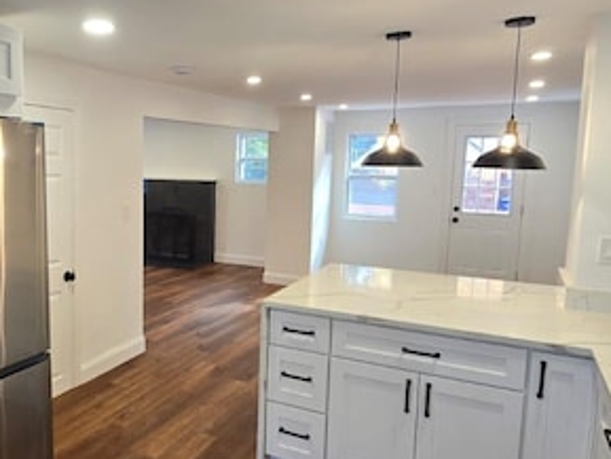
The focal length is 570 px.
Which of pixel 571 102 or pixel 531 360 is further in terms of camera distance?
pixel 571 102

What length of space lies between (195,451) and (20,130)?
1968mm

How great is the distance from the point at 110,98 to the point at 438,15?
2.24 m

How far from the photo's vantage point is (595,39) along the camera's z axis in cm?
281

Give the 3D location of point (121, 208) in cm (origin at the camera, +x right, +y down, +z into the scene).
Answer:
(-137, -15, 406)

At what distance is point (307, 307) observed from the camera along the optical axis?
2683 mm

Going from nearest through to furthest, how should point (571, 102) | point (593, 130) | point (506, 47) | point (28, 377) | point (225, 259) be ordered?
1. point (28, 377)
2. point (593, 130)
3. point (506, 47)
4. point (571, 102)
5. point (225, 259)

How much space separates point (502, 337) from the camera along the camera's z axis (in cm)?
243

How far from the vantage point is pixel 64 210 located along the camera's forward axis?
345 centimetres

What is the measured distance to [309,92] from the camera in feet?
17.5

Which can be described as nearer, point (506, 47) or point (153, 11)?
point (153, 11)

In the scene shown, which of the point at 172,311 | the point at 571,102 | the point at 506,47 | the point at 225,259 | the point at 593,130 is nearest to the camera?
the point at 593,130

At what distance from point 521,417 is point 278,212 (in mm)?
4983

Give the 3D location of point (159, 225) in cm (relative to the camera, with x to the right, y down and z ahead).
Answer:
(-220, -6, 831)

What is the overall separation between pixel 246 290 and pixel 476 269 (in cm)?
290

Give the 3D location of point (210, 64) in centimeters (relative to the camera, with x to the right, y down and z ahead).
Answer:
(-63, -107, 366)

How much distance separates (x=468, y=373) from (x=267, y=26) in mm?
1745

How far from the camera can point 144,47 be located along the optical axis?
3045 millimetres

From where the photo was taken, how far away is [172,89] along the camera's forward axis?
4.58 meters

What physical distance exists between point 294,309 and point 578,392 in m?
1.10

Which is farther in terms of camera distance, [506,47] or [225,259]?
[225,259]

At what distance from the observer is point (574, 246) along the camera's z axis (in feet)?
10.0

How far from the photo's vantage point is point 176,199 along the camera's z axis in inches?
328
